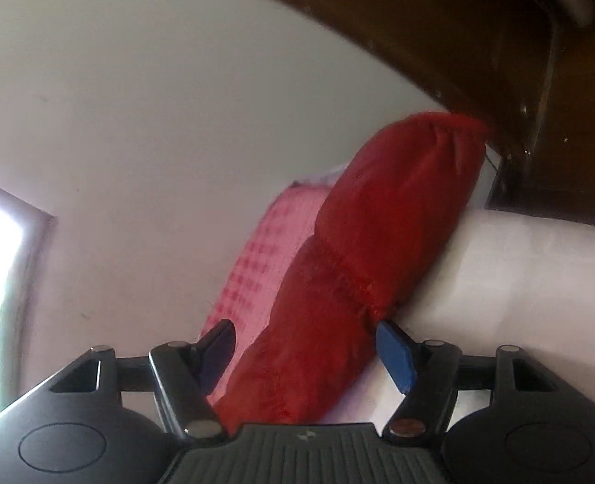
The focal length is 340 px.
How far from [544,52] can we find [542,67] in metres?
0.06

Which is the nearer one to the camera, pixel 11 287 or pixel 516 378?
pixel 516 378

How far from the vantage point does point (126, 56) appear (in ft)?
1.49

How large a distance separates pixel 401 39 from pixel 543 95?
0.47 meters

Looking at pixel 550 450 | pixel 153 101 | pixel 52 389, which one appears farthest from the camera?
pixel 153 101

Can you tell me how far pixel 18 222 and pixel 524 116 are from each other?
110.5 centimetres

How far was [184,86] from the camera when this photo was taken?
492 mm

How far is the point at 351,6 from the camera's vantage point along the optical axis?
1.782 feet

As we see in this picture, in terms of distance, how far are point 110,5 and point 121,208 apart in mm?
349

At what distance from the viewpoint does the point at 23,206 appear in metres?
0.46

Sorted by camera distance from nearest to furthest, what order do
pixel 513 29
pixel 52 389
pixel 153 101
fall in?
pixel 52 389, pixel 153 101, pixel 513 29

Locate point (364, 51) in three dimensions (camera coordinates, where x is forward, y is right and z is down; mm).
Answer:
(564, 119, -345)

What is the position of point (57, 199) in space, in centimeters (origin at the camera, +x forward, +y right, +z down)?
(47.5, -39.1, -7.0)

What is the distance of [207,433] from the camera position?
5.5 cm

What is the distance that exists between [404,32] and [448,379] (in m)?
0.70

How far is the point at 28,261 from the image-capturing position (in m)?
0.48

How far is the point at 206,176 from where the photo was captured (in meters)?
0.53

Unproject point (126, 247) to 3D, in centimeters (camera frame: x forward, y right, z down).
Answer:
(52.6, -27.8, 0.8)

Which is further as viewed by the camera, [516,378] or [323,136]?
[323,136]

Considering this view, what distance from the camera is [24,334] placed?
50.4cm

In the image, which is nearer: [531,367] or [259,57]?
[531,367]

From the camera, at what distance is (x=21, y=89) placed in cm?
40.9

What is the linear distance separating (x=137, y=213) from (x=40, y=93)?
276mm
